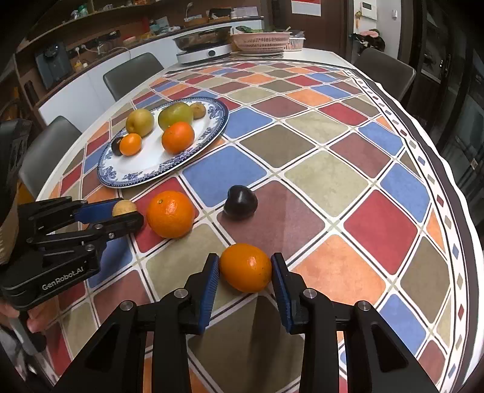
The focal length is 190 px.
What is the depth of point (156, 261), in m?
0.14
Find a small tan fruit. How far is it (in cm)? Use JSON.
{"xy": [125, 206], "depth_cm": 14.4}
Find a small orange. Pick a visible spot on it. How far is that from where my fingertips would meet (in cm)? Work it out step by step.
Where the fingertips would meet: pixel (246, 259), depth ~ 12.9 cm
Small orange: pixel (246, 266), depth ~ 10.6 cm
Forward = object depth - fingertip depth = 10.6 - 12.9 = -2.3 cm
Right of the fingertips ~ 0.0 cm
Down from the fingertips ~ -0.2 cm
Total distance = sqrt(forward**2 + right**2 + down**2) = sqrt((-2.3)**2 + 0.0**2 + (-0.2)**2) = 2.3 cm
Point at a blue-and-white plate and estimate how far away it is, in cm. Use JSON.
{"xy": [116, 172], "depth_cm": 20.4}
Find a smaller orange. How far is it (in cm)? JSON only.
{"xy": [178, 137], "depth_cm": 18.9}
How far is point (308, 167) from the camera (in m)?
0.18
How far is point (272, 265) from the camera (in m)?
0.11
